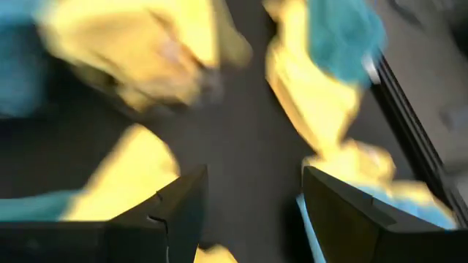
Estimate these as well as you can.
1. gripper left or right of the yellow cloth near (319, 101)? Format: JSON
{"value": "left"}
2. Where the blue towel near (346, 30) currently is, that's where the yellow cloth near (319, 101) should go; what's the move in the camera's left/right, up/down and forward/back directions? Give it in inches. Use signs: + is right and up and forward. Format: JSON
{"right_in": 2.4, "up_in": 5.0, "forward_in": 1.3}
